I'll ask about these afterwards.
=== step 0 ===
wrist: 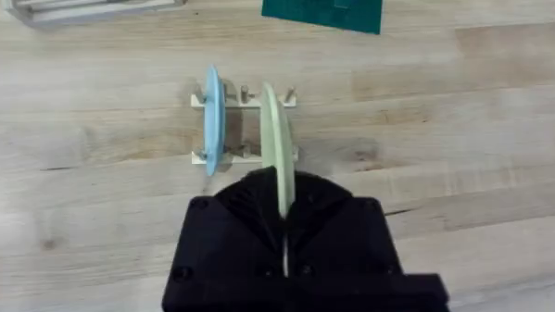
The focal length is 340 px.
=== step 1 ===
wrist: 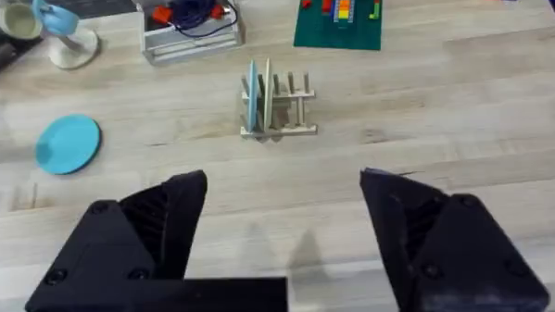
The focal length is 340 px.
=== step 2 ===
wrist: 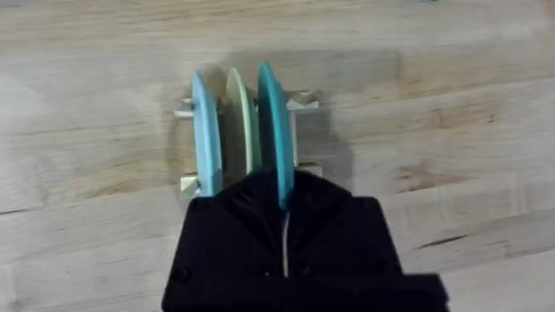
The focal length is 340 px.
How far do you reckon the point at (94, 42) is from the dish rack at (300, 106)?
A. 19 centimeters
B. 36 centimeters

A

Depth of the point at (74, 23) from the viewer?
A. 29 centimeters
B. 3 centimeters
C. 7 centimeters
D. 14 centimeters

A

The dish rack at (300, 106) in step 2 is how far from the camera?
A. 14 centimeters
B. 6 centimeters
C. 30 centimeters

C

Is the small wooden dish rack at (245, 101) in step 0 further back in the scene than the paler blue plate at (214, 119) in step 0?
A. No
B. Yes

B

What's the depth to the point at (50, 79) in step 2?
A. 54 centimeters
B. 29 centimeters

B

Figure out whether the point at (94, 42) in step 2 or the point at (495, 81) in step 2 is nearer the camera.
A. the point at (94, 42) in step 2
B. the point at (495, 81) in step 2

A

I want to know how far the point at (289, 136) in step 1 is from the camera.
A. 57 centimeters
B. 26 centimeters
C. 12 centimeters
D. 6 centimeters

A

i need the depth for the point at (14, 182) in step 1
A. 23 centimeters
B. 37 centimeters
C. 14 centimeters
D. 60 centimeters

D

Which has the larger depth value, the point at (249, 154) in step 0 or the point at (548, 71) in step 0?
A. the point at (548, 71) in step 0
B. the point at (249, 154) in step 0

A

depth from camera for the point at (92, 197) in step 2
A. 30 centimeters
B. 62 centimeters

A

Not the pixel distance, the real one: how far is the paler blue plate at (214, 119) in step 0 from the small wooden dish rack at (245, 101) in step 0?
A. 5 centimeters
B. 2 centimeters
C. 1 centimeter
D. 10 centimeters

D

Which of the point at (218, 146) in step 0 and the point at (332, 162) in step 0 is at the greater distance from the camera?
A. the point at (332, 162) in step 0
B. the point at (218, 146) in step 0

A

